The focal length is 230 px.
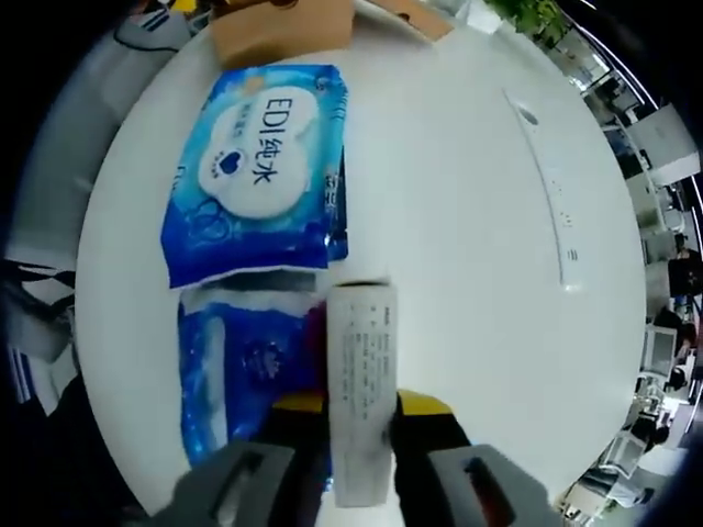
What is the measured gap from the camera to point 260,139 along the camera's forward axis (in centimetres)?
11.3

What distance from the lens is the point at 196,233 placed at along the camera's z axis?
0.343ft

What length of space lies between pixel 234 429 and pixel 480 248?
198 millimetres

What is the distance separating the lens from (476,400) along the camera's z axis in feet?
0.511

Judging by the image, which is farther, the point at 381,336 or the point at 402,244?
the point at 402,244

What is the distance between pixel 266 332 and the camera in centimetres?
9.0

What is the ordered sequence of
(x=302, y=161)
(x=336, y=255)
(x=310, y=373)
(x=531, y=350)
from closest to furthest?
(x=310, y=373)
(x=302, y=161)
(x=336, y=255)
(x=531, y=350)

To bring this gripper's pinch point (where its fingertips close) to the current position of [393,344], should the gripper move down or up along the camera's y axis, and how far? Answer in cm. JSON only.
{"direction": "up", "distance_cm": 2.9}

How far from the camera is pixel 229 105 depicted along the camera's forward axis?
0.110 m

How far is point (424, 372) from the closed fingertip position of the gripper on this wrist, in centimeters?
4.1

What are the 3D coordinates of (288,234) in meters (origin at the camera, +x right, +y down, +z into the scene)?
(-0.038, -0.025, 0.114)

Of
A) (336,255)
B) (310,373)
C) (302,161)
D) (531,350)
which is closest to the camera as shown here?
(310,373)

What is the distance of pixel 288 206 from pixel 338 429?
110 mm

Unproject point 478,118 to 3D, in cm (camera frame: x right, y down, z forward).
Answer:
(12.9, -18.4, 18.5)

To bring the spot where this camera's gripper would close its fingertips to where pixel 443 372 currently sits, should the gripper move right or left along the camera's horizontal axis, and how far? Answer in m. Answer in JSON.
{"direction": "right", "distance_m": 0.048}

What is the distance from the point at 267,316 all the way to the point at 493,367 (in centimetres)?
17.3

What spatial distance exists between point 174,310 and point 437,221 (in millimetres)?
209

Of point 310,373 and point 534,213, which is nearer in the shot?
point 310,373

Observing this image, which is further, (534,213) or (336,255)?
(534,213)

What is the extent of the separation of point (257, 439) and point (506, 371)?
0.192m

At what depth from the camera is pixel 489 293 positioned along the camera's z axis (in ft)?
0.539

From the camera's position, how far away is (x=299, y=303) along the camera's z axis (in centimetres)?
10.1

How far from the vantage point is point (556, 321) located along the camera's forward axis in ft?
0.578

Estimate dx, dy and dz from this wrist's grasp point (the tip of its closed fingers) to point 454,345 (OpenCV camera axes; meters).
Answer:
(0.056, -0.010, 0.029)

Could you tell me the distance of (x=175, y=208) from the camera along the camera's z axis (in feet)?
0.337

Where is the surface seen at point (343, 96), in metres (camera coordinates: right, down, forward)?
(-0.013, -0.132, 0.124)

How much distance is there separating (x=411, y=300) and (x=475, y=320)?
5.6 cm
